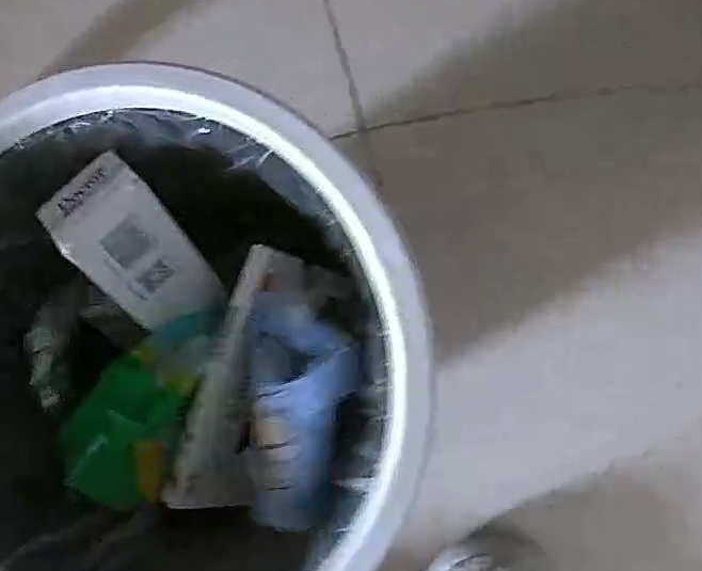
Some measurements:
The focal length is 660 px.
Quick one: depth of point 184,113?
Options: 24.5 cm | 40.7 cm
24.5 cm

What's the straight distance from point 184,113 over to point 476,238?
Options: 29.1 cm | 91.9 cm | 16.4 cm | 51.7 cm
29.1 cm

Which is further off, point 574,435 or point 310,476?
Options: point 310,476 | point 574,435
point 574,435

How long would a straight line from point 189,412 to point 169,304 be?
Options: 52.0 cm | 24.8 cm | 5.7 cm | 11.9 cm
5.7 cm

